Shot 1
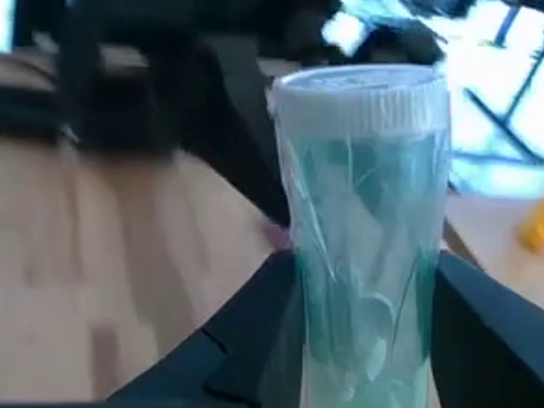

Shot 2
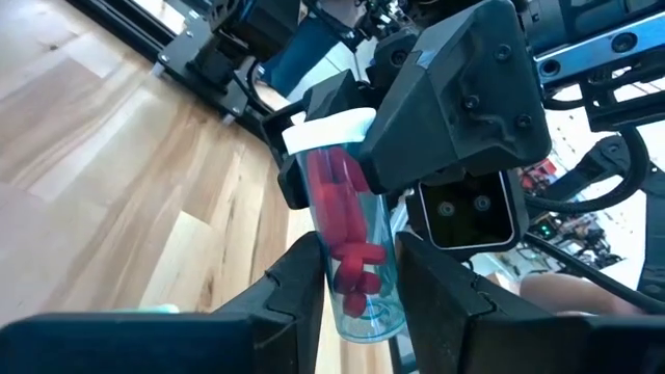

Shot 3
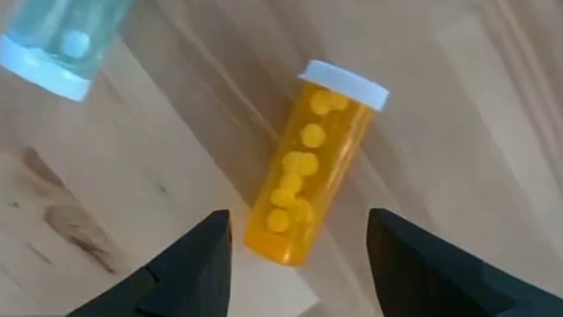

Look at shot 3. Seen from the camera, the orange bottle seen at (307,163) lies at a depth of 13.0 cm.
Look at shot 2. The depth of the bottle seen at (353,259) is 9.2 cm.
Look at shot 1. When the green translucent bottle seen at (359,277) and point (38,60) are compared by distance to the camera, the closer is the green translucent bottle seen at (359,277).
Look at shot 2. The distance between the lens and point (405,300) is 9.2 cm.
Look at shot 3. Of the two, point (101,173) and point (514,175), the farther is point (514,175).
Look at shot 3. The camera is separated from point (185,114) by 14.2 cm.
